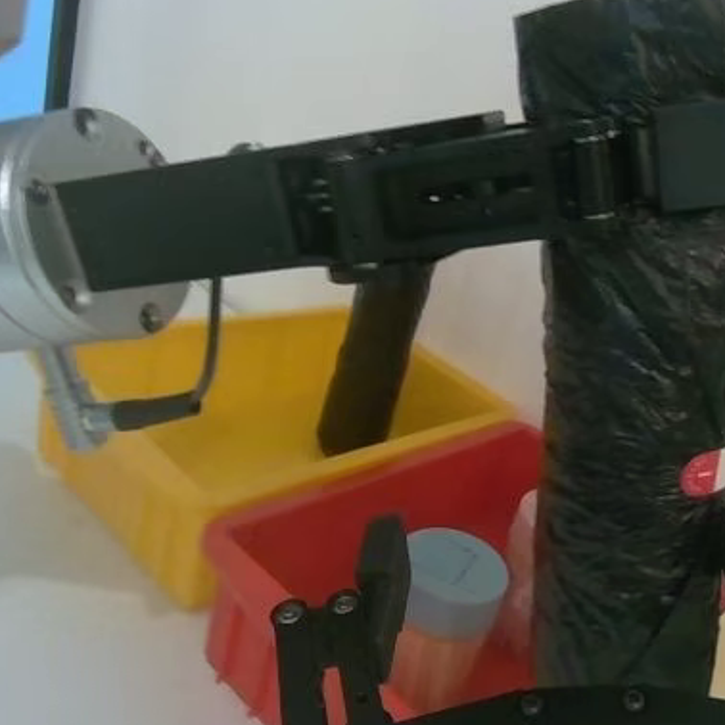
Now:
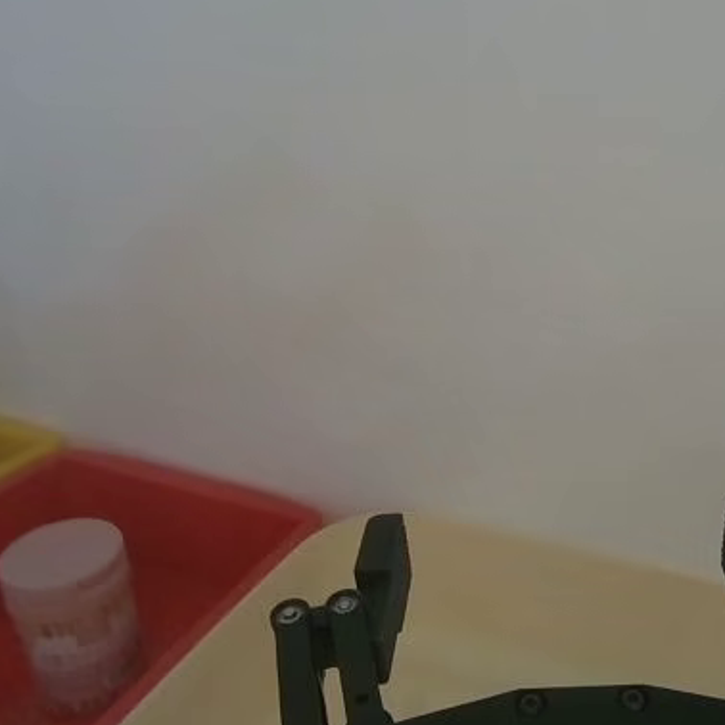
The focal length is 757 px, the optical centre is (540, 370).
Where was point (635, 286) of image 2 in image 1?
out of view
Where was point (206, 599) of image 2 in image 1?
hidden
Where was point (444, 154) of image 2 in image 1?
out of view
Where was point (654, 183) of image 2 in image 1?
out of view
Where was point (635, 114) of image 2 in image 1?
out of view
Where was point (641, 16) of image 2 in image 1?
out of view
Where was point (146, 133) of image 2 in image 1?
out of view
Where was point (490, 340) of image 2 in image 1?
out of view
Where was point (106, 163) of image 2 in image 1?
hidden
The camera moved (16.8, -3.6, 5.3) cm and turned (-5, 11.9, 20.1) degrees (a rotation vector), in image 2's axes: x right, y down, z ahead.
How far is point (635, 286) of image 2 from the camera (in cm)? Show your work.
In image 1: out of view, so can't triangulate
Depth by eye ≈ 32.6 cm
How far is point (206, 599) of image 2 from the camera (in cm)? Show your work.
In image 1: hidden, so can't triangulate
Depth by eye ≈ 41.9 cm
